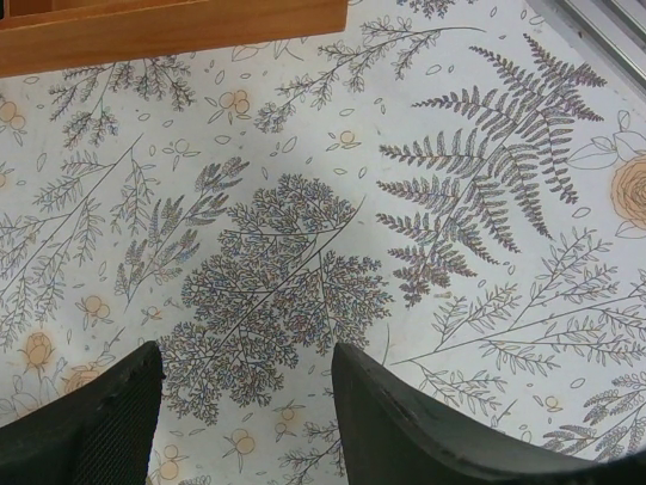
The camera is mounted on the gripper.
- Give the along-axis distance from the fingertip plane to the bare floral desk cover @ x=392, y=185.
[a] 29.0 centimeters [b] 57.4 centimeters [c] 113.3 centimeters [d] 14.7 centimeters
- d
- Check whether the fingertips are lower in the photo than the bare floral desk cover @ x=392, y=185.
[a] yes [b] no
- a
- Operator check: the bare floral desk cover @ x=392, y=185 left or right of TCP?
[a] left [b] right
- b
